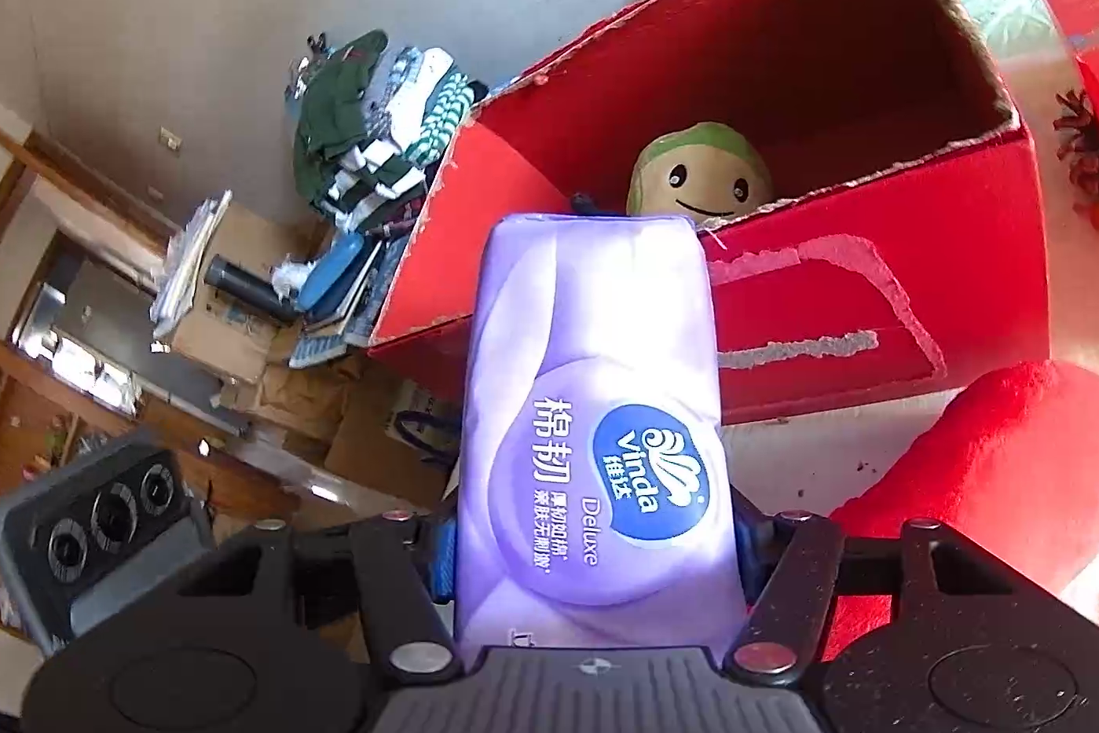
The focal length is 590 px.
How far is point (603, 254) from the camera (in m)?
0.111
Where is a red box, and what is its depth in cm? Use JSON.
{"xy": [872, 305], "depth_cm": 15.7}
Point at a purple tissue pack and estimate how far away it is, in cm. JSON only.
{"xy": [588, 382], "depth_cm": 10.3}
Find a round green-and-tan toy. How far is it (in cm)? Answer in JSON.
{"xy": [703, 171], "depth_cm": 25.7}
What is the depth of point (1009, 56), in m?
0.236
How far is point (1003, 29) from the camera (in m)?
0.245
